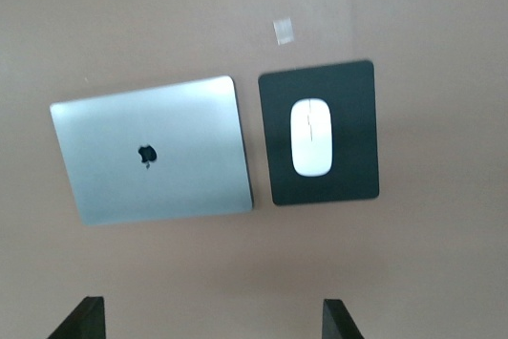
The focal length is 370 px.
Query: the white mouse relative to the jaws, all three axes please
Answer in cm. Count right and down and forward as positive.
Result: (11.5, -10.5, 39.0)
